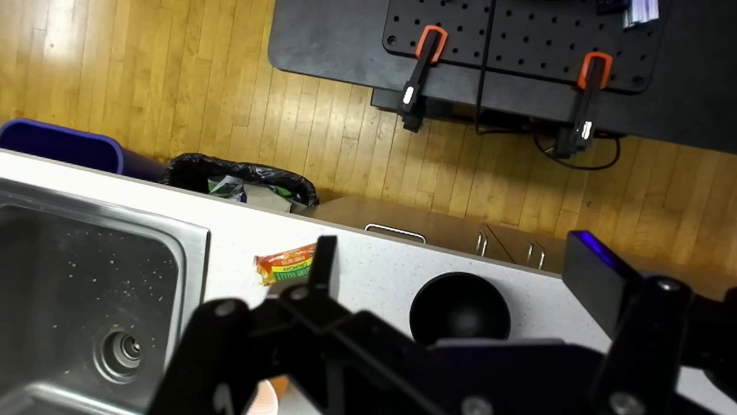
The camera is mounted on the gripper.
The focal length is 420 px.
> Point to the counter.
(374, 260)
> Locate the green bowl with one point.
I don't see a green bowl.
> Which is farther from the spot the photo was taken from, pixel (88, 160) or pixel (129, 52)?
Pixel (129, 52) is farther.
> Point to a black bowl, then give the depth in cm.
(458, 306), 58 centimetres
